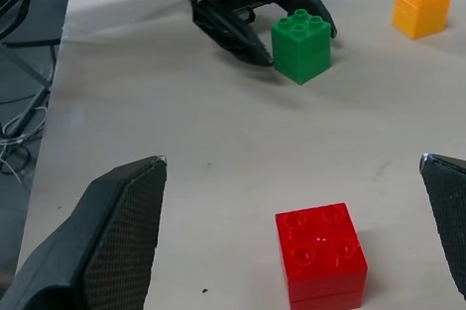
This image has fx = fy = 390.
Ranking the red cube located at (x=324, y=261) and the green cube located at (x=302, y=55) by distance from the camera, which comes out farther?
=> The green cube.
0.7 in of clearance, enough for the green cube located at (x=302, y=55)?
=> Nope.
